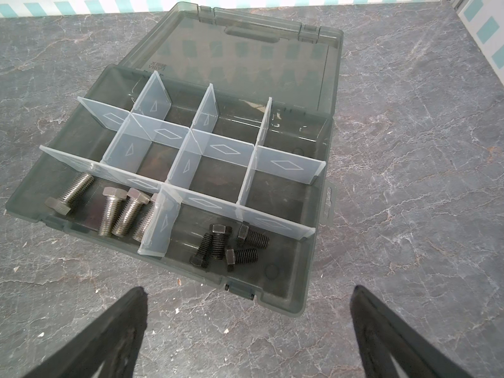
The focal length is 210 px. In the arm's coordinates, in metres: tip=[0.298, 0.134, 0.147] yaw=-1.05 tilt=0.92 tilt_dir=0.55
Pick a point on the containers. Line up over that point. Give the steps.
Containers: pixel (304, 270)
Spot straight below the gripper: (251, 296)
Error right in the picture ~ 0.048 m
Error up in the picture ~ 0.019 m
Picture right, in the arm's axes = (cos(yaw), sin(yaw)) = (cos(-1.05), sin(-1.05)) = (0.498, -0.867)
Picture up, in the arm's axes = (-sin(yaw), cos(yaw)) = (0.867, 0.498)
Move = error right * picture right + error up * picture up = 0.048 * (0.498, -0.867) + 0.019 * (0.867, 0.498) = (0.040, -0.032) m
Goal = tip + move = (0.298, 0.134) + (0.040, -0.032) = (0.338, 0.102) m
Distance to move = sqrt(0.040**2 + (-0.032)**2) = 0.051 m
Lined up before the move (within 0.02 m)? 0.051 >= 0.02, so no
